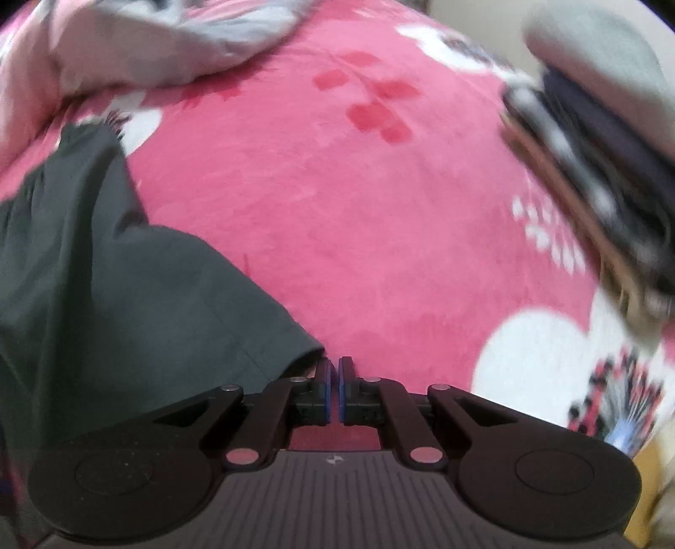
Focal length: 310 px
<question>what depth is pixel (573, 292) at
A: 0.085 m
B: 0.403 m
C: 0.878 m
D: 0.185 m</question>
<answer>D: 0.185 m</answer>
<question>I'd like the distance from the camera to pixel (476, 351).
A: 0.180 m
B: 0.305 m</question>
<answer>A: 0.180 m</answer>
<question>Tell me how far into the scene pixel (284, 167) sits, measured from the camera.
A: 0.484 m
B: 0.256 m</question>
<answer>B: 0.256 m</answer>
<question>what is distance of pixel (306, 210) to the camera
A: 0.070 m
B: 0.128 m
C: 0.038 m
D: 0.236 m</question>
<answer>D: 0.236 m</answer>
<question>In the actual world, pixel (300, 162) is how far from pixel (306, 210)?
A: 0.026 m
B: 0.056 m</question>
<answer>B: 0.056 m</answer>
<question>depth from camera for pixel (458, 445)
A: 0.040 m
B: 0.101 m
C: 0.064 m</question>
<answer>C: 0.064 m</answer>
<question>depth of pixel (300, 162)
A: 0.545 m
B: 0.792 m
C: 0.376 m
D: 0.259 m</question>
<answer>D: 0.259 m</answer>
